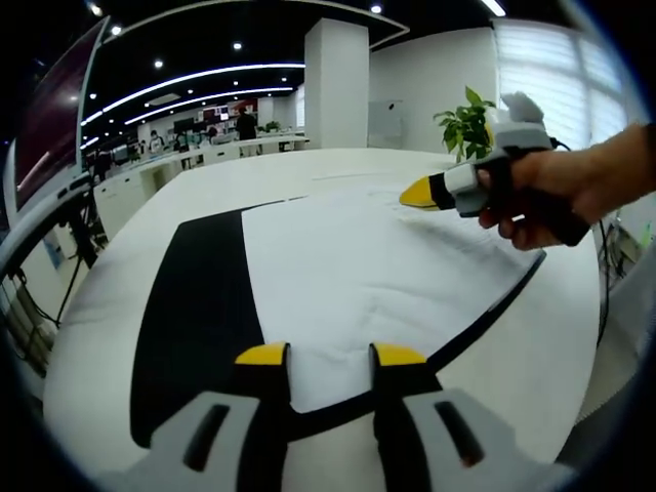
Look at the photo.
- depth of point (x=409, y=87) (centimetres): 245.1
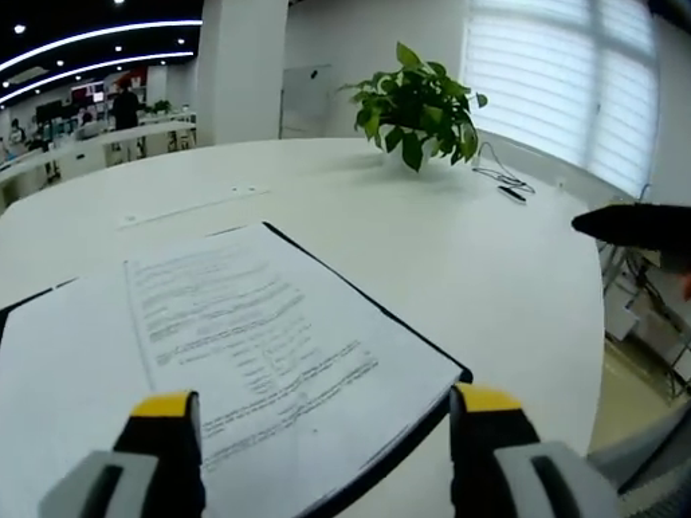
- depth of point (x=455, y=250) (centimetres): 37.6
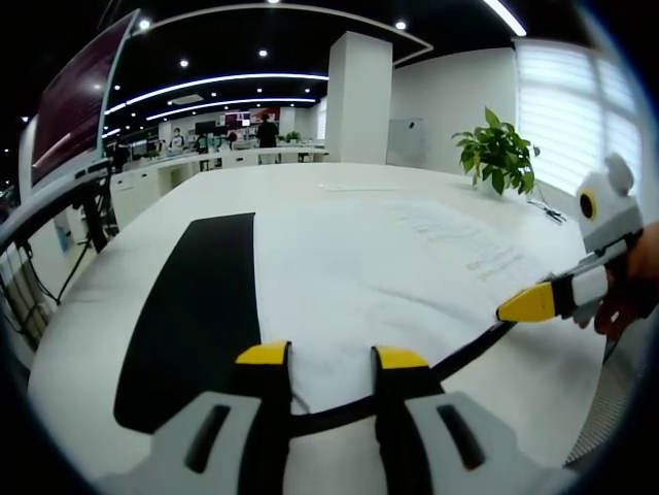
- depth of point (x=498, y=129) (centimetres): 56.5
